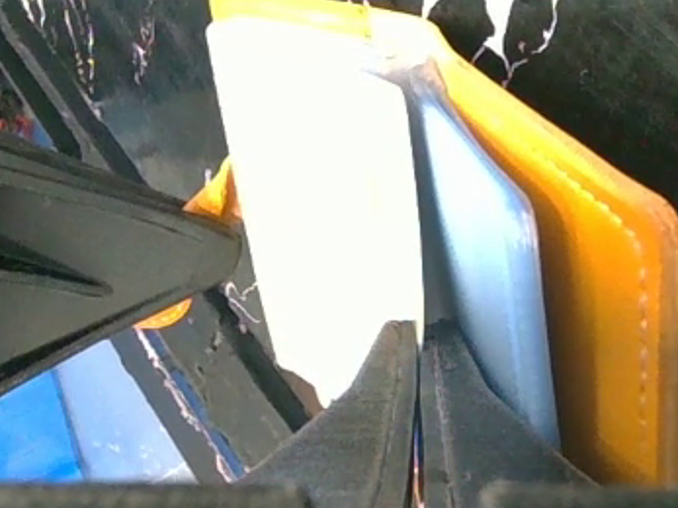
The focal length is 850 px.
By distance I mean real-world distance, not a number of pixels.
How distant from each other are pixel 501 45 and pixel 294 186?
0.069 meters

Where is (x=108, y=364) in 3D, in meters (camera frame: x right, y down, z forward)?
(-0.121, 0.058, 0.468)

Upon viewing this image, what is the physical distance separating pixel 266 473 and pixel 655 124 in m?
0.071

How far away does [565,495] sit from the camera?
0.033 metres

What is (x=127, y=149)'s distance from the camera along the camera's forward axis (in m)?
0.307

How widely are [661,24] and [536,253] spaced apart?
1.45 inches

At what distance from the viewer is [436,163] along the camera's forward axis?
0.448 feet

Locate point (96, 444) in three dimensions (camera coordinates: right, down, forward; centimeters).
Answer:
(-16.2, 12.9, 59.9)

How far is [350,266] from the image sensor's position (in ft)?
0.595

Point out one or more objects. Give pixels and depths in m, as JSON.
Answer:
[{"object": "pale-blue panel", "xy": [485, 247], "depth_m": 0.128}, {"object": "white panel", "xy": [315, 188], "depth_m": 0.184}, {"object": "orange cover", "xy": [606, 278], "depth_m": 0.116}]

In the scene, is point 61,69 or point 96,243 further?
point 61,69

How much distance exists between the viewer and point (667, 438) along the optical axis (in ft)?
0.400

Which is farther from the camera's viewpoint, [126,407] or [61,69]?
[126,407]

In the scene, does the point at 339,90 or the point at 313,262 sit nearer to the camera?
the point at 339,90

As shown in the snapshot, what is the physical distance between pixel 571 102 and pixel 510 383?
4.4 centimetres

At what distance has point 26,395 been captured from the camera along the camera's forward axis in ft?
2.005

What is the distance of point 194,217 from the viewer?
0.715 ft

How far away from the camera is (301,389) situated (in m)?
0.284
